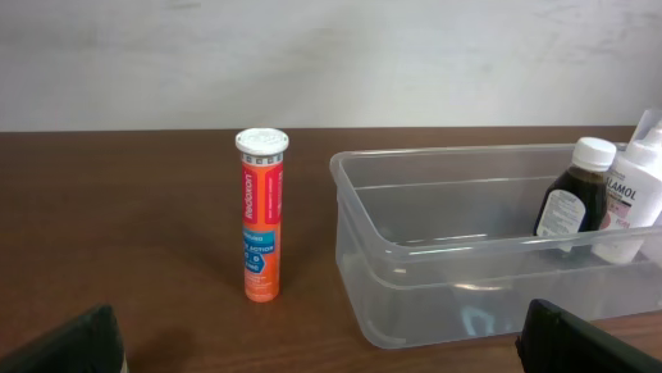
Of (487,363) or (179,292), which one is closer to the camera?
(487,363)

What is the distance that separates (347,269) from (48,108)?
0.480m

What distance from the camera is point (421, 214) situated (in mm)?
388

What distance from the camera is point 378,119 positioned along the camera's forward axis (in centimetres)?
66.4

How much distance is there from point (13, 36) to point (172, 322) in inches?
17.43

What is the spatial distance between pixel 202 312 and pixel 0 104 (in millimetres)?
451

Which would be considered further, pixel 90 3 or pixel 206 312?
pixel 90 3

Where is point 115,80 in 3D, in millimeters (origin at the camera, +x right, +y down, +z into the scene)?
(-290, -144, 552)

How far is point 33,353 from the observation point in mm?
69

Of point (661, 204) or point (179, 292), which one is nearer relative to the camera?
point (179, 292)

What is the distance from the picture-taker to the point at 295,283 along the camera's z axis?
1.152ft

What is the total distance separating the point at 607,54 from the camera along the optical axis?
69.5 cm

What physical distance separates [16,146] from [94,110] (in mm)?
103

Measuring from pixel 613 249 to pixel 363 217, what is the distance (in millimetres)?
179

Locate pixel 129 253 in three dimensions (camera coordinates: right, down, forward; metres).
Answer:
(-0.179, 0.059, 0.368)

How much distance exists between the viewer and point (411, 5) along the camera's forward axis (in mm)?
587

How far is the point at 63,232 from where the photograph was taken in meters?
0.384

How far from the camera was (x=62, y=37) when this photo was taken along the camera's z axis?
513mm

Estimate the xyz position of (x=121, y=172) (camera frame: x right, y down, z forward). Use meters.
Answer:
(-0.247, -0.017, 0.483)

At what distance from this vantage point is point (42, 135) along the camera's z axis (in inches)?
21.72

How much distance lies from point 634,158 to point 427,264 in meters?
0.255

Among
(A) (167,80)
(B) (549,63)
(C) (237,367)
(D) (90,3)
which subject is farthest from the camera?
(B) (549,63)

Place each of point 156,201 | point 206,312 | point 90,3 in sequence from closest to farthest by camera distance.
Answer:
point 206,312 → point 156,201 → point 90,3
